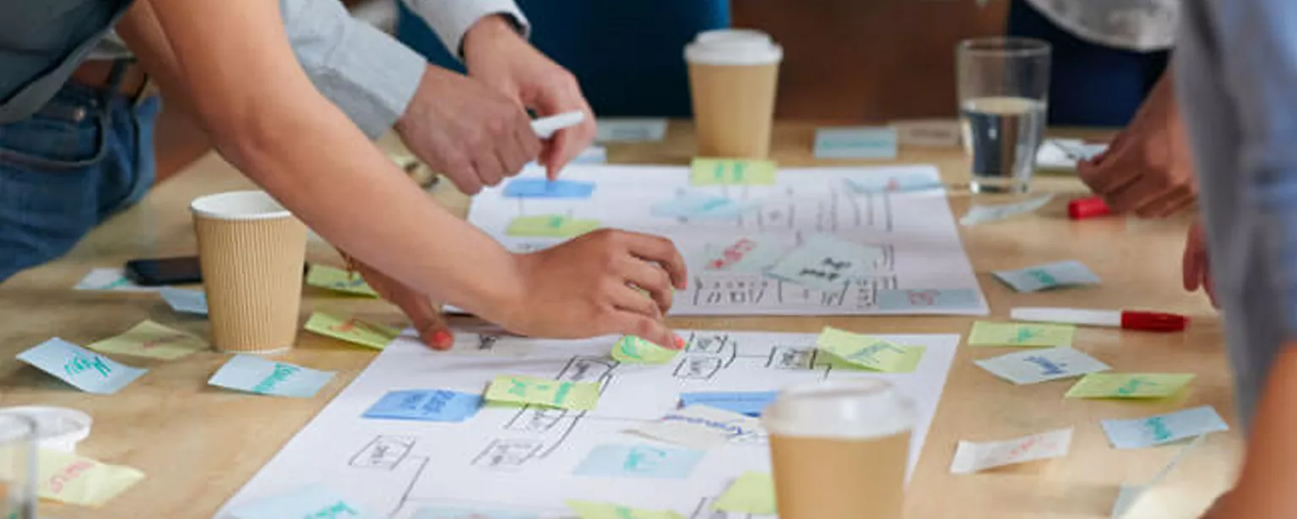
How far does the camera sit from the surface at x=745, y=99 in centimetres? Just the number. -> 244
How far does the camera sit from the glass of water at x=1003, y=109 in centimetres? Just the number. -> 232
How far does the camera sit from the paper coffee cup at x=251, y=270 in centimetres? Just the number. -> 184
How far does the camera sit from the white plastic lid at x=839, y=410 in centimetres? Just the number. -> 138
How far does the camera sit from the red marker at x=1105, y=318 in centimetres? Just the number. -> 190
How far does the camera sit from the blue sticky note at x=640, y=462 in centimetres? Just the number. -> 161
